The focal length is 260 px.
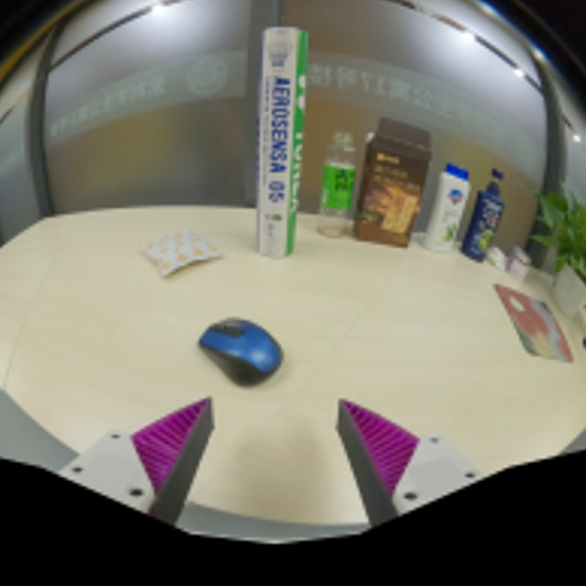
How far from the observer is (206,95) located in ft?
1.714

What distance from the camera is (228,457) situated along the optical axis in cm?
18.4

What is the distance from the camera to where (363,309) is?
0.353 meters

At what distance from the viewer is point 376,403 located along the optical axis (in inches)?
9.39

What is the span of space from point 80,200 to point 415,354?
44.91 inches

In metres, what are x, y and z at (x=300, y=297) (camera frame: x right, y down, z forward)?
(0.010, 0.006, 0.360)

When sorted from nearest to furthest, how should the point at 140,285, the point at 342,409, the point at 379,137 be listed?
1. the point at 342,409
2. the point at 140,285
3. the point at 379,137

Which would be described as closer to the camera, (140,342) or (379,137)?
(140,342)

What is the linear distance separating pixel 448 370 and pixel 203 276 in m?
0.364

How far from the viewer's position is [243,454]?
18.8 centimetres

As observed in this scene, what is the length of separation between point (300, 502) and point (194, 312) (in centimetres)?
25.1

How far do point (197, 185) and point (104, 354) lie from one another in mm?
598

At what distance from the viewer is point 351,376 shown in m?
0.264

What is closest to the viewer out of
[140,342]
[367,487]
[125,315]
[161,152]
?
[367,487]

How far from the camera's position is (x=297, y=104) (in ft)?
0.965

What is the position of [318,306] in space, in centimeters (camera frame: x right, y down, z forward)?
(3.4, 1.8, 34.8)

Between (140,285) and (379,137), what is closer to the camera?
(140,285)

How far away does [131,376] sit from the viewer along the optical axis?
0.232 metres

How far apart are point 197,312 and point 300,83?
0.344 m

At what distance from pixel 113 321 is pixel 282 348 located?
0.744ft

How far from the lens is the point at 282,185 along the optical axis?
0.365 m

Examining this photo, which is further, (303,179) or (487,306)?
(303,179)

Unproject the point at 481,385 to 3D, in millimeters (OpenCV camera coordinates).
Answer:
(243, 112, 255)
